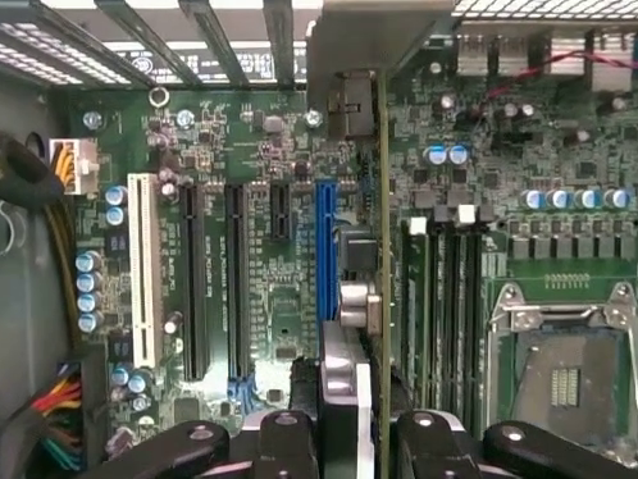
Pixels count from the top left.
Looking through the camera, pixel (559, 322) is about 9.5 in away.
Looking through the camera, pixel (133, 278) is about 8.7 in away.
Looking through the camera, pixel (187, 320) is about 9.2 in away.
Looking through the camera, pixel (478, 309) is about 9.4 in away.
